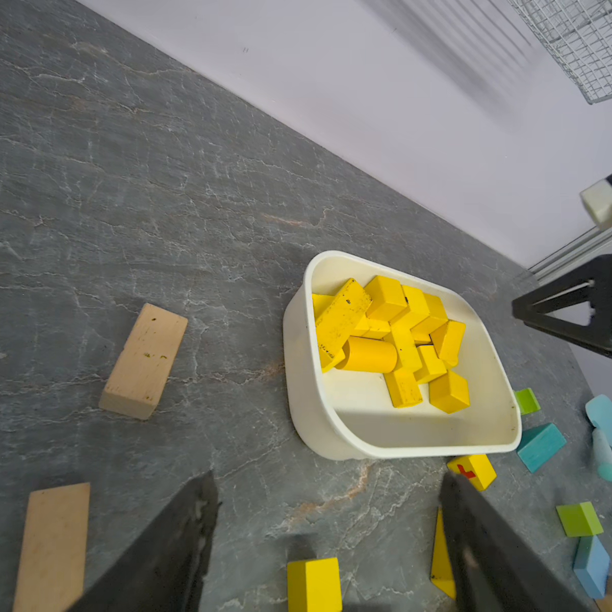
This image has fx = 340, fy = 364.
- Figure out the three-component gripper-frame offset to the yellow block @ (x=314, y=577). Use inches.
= left by 0.1, down by 5.6, forward by 2.0
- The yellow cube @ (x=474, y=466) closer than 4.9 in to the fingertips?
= no
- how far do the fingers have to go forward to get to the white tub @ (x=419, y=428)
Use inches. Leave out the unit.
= 7.6
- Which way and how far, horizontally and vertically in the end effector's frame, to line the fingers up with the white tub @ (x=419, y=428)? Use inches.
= right by 4.0, down by 6.9
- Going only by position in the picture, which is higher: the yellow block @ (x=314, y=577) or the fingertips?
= the fingertips
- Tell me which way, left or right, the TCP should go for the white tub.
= right
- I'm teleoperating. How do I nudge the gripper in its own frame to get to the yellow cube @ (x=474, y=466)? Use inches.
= right by 5.8, down by 7.5, forward by 6.4
